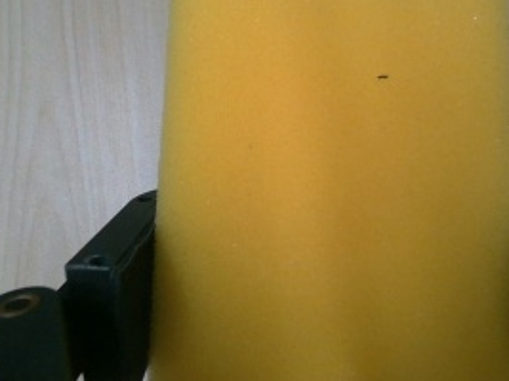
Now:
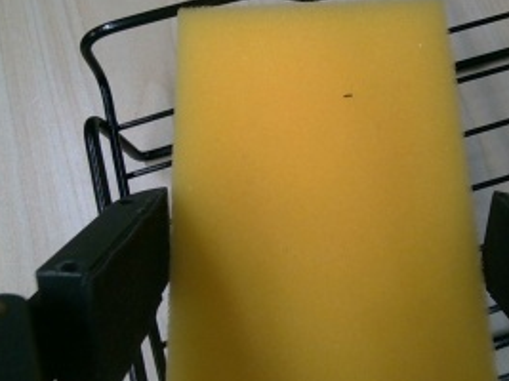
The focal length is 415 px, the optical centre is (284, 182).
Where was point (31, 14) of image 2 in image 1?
out of view
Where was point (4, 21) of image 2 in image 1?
out of view
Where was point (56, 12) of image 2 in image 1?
out of view
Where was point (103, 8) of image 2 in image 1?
out of view
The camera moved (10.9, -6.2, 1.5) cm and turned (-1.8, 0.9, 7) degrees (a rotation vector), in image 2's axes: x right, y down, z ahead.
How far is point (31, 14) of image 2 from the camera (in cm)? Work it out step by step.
Match in image 1: out of view, so can't triangulate
Depth ≈ 18.7 cm
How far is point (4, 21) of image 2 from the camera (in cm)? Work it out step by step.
Match in image 1: out of view, so can't triangulate
Depth ≈ 18.6 cm
